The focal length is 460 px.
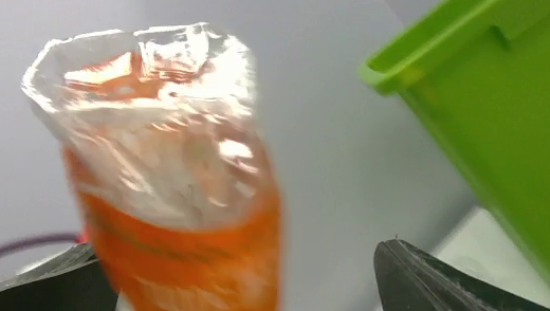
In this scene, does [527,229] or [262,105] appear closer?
[527,229]

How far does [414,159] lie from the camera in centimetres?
92.4

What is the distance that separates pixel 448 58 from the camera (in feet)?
1.418

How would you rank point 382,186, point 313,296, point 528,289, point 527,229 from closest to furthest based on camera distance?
point 527,229
point 528,289
point 313,296
point 382,186

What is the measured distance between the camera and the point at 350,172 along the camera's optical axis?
883mm

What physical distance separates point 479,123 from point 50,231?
656 mm

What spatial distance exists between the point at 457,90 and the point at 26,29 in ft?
2.210

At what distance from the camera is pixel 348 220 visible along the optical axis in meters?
0.873

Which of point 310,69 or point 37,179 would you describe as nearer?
point 37,179

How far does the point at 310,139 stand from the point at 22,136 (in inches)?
19.50

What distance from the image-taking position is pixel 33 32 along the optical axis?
0.754 metres

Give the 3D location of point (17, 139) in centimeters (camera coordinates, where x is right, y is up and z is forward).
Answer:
(-42.1, 2.7, 73.4)

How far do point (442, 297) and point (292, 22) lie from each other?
0.825 metres

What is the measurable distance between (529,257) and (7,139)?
76.6 cm

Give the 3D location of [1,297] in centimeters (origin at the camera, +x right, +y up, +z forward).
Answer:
(-5.4, -2.8, 8.6)

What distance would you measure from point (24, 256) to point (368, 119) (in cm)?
66.1

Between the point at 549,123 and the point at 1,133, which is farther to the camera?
the point at 1,133

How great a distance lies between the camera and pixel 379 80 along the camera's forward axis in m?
0.463

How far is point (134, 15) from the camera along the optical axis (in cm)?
80.0

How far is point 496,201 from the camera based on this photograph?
484 millimetres

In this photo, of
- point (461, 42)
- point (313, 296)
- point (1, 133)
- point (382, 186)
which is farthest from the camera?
point (382, 186)

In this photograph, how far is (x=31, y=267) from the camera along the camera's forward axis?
726mm

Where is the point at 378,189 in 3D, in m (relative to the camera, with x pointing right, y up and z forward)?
(0.199, -0.067, 0.897)
